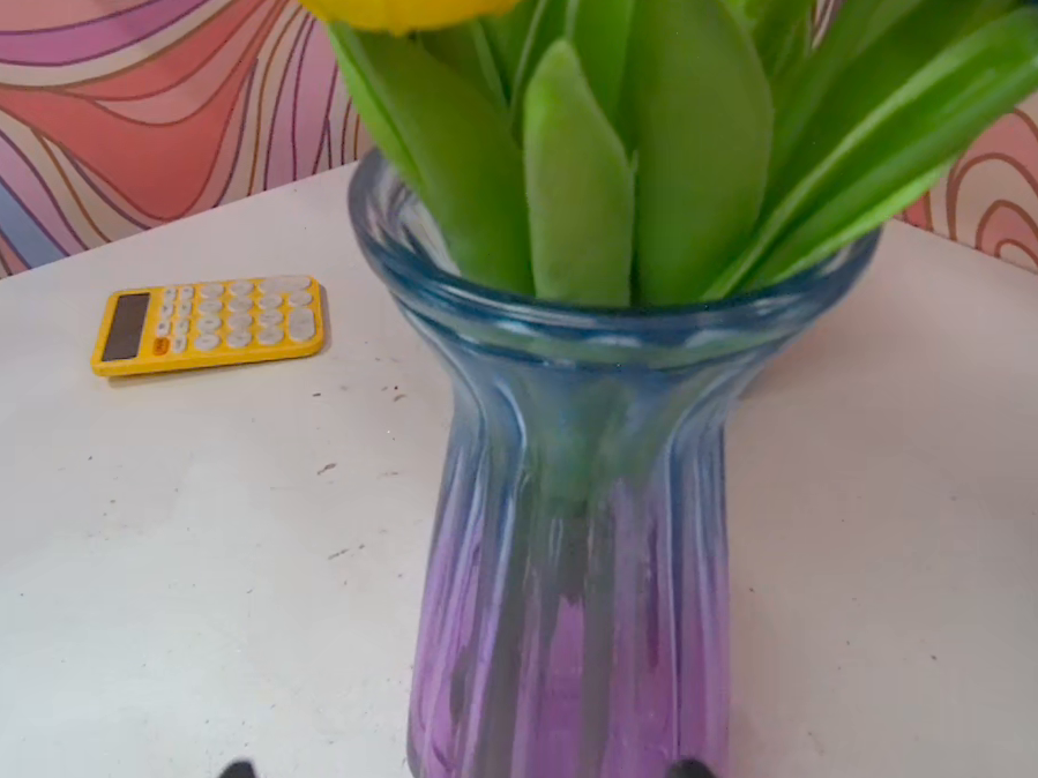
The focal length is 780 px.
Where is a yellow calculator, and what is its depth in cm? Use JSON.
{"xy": [215, 321], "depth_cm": 50.5}
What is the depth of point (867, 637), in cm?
32.3
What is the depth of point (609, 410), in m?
0.138
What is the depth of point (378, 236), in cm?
13.9
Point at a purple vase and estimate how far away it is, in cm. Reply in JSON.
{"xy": [569, 676], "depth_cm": 19.3}
